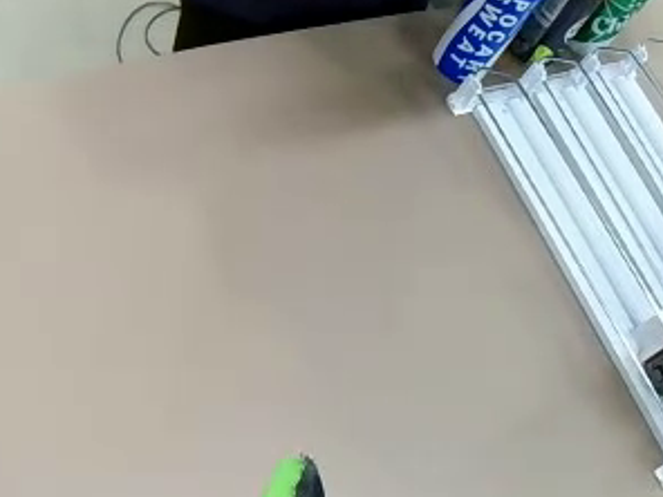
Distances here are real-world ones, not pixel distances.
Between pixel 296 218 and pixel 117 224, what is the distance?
133mm

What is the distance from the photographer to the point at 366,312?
58.6 cm

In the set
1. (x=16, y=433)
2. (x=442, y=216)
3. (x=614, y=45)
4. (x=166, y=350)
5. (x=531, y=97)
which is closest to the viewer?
(x=16, y=433)

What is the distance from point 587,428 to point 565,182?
0.727 feet

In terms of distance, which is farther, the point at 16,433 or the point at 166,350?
the point at 166,350

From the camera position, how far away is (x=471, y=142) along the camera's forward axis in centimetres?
68.5

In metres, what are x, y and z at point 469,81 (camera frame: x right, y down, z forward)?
(0.116, -0.144, 0.680)

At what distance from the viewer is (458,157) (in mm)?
674

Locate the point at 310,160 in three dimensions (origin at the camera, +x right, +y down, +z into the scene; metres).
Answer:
(-0.017, -0.068, 0.628)

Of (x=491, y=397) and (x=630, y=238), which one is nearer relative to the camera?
(x=491, y=397)

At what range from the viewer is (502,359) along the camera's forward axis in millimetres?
602

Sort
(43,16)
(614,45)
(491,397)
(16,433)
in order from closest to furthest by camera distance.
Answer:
(16,433) < (491,397) < (614,45) < (43,16)

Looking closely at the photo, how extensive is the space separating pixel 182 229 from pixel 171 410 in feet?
0.426

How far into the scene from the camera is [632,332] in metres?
0.642

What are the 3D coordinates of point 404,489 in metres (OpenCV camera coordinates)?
(0.046, 0.163, 0.534)

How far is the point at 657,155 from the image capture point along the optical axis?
746 millimetres

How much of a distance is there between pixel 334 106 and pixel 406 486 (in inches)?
12.07

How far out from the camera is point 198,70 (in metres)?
0.631

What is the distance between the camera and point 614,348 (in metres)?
0.627

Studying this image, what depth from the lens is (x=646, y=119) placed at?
0.765 metres

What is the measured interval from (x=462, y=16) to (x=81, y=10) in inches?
51.04

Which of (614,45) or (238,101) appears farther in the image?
(614,45)

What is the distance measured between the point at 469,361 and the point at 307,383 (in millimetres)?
127
